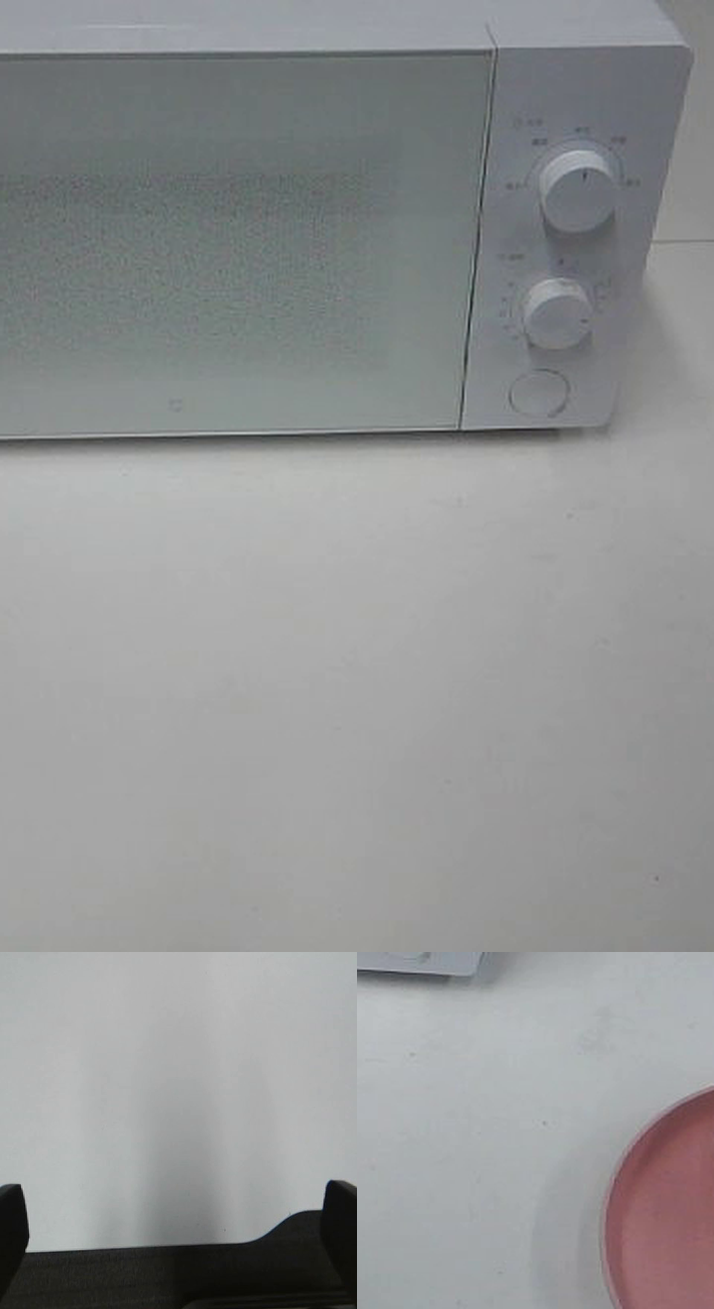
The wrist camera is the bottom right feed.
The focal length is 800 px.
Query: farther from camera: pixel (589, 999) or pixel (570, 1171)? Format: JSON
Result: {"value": "pixel (589, 999)"}
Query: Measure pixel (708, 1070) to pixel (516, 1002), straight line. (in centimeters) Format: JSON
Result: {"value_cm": 13.6}
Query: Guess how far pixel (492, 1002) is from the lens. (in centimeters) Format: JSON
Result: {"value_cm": 53.7}
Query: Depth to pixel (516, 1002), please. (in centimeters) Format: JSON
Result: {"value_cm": 53.8}
